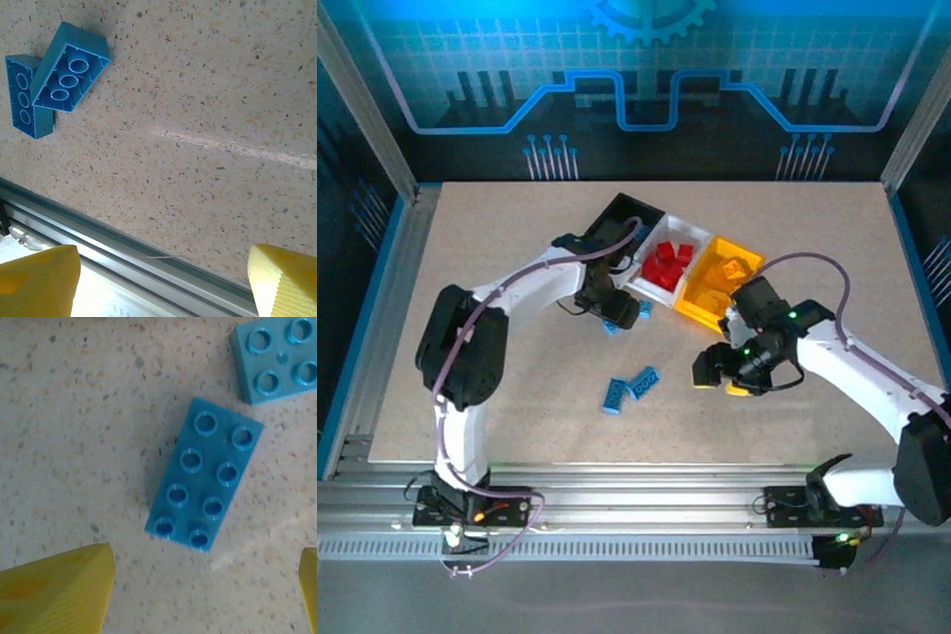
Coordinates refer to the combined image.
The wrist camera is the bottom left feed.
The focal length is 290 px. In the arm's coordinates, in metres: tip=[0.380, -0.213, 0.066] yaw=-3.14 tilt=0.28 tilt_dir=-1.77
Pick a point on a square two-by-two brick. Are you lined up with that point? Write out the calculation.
Square two-by-two brick: pixel (280, 353)
Spot straight below the gripper: (202, 521)
Gap right in the picture ≈ 0.031 m
Gap up in the picture ≈ 0.070 m
Picture right, in the arm's axes = (cos(yaw), sin(yaw)) = (cos(-3.14), sin(-3.14)) = (-1.000, -0.002)
Picture up, in the arm's axes = (-sin(yaw), cos(yaw)) = (0.002, -1.000)
Move = gap right × picture right + gap up × picture up = 0.031 × (-1.000, -0.002) + 0.070 × (0.002, -1.000) = (-0.031, -0.070) m
Goal = tip + move = (0.380, -0.213) + (-0.031, -0.070) = (0.349, -0.283) m
Length of the move = √((-0.031)² + (-0.070)²) = 0.077 m
Lined up (within 0.02 m)? 0.077 ≥ 0.02, so no
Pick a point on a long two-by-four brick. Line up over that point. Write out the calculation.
Long two-by-four brick: pixel (204, 475)
Spot straight below the gripper: (202, 521)
Gap right in the picture ≈ 0.001 m
Gap up in the picture ≈ 0.021 m
Picture right, in the arm's axes = (cos(yaw), sin(yaw)) = (cos(-3.14), sin(-3.14)) = (-1.000, -0.002)
Picture up, in the arm's axes = (-sin(yaw), cos(yaw)) = (0.002, -1.000)
Move = gap right × picture right + gap up × picture up = 0.001 × (-1.000, -0.002) + 0.021 × (0.002, -1.000) = (-0.001, -0.021) m
Goal = tip + move = (0.380, -0.213) + (-0.001, -0.021) = (0.379, -0.234) m
Length of the move = √((-0.001)² + (-0.021)²) = 0.021 m
Lined up to begin with (within 0.02 m)? 0.021 ≥ 0.02, so no
